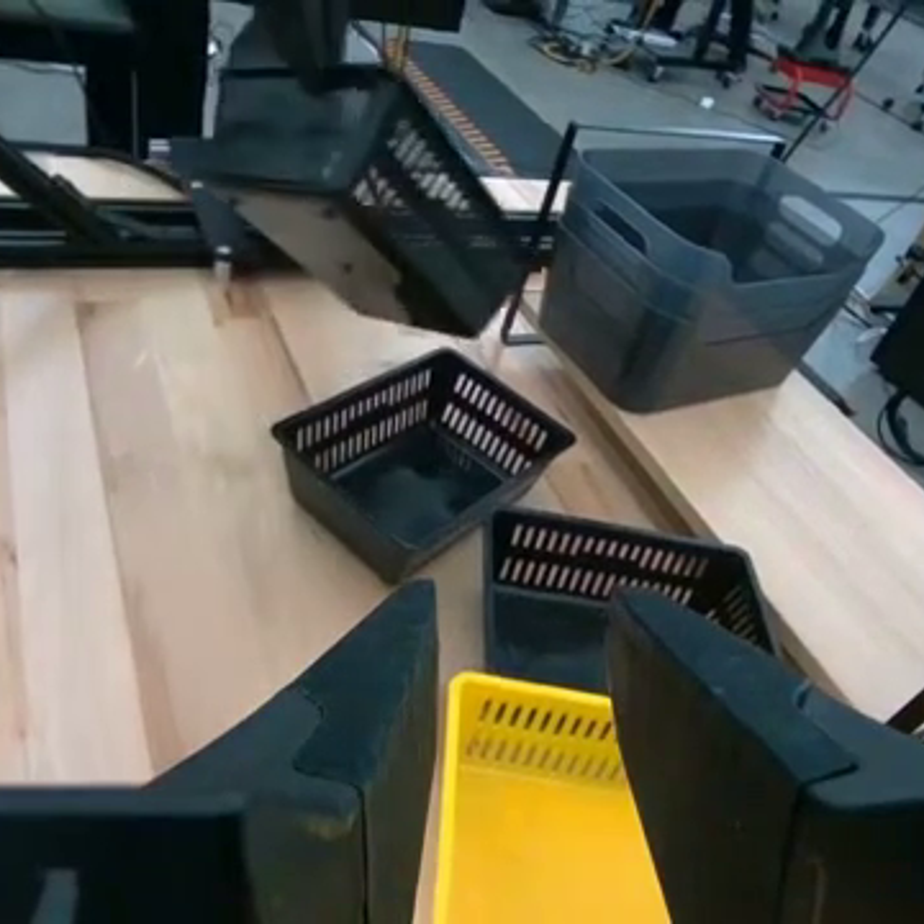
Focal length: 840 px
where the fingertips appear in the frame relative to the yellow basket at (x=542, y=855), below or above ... above
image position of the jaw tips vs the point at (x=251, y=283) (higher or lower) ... lower
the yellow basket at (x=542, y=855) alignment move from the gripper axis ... 3 cm right and 24 cm down
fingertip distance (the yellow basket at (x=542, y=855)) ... 30 cm
